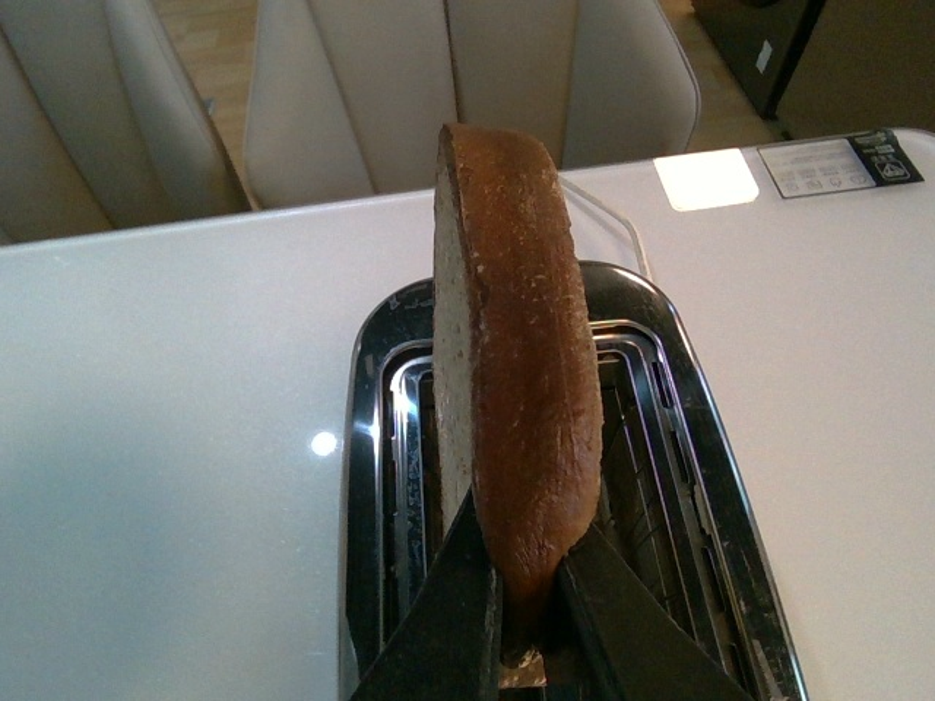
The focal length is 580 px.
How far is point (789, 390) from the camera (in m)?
0.440
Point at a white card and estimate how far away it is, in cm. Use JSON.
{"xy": [840, 162], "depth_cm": 55.3}
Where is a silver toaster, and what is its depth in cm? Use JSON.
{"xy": [672, 440], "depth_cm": 22.6}
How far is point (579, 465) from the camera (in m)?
0.077
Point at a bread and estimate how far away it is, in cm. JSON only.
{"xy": [512, 396], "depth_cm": 7.8}
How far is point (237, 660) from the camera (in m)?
0.368
